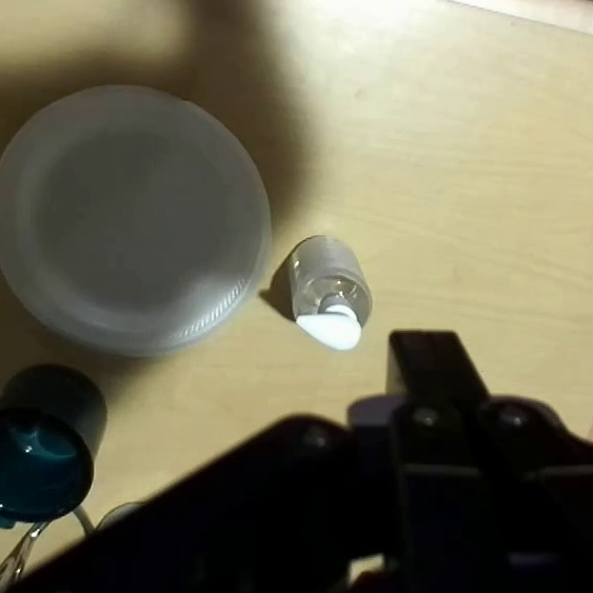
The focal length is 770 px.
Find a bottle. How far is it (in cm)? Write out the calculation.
Position in the image: (330, 291)
Edges: (292, 295), (369, 290)
Size in pixels = sqrt((369 - 292)**2 + (295 - 290)**2) = 77 px
Physical size ~ 5.7 cm
Depth = focal length * physical size / size in pixels = 770 * 5.7 / 77 = 57.0 cm
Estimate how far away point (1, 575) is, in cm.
71.8
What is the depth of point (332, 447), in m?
0.117
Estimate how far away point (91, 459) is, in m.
0.587
